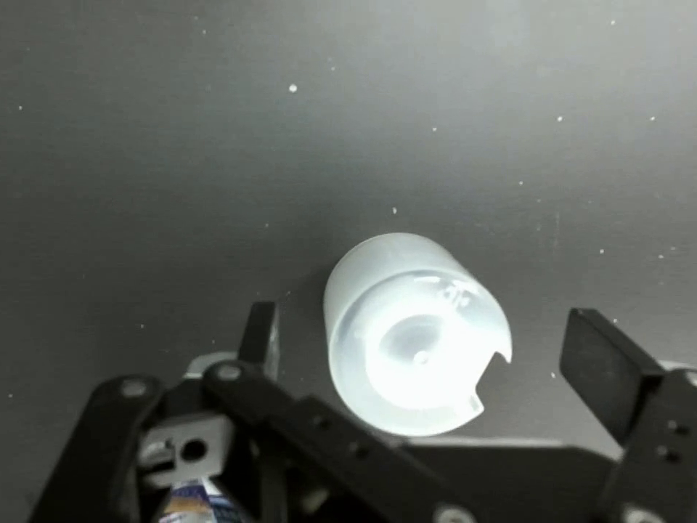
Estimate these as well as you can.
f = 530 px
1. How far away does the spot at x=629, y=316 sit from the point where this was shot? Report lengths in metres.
0.231m.
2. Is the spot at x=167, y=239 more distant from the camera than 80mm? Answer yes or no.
yes
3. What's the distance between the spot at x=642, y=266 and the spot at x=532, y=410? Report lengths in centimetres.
Approximately 7.7cm.
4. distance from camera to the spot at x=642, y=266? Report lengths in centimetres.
Somewhere near 22.5cm.
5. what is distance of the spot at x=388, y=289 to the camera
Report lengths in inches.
Approximately 6.6in.
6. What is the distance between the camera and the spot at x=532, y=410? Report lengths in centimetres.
Close to 24.1cm.
